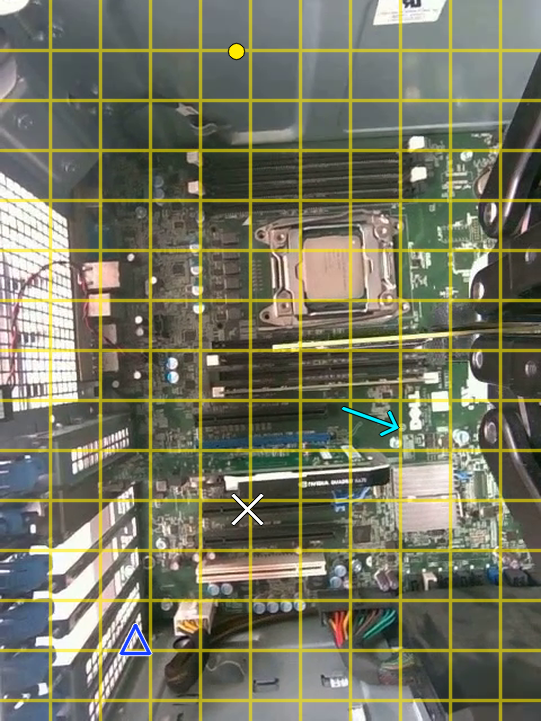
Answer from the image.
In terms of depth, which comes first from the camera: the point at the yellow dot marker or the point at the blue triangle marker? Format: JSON {"estimate": "point at the yellow dot marker"}
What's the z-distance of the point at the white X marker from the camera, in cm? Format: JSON {"estimate_cm": 30}
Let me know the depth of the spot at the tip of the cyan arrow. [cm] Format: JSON {"estimate_cm": 31}
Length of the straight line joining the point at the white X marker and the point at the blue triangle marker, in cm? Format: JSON {"estimate_cm": 10}
